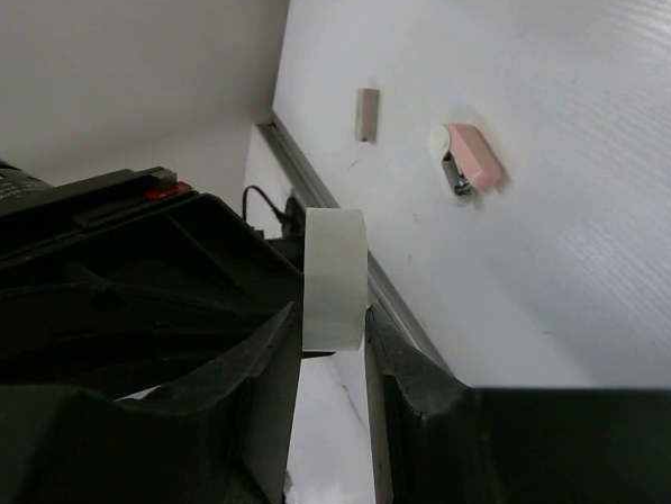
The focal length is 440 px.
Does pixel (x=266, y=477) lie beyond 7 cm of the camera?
Yes.
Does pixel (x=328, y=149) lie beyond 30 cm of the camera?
Yes.
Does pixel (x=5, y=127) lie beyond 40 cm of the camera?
Yes.
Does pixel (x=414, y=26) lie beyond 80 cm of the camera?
No.
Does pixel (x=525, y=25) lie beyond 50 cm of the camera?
No.
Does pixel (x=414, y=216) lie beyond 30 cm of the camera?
Yes.
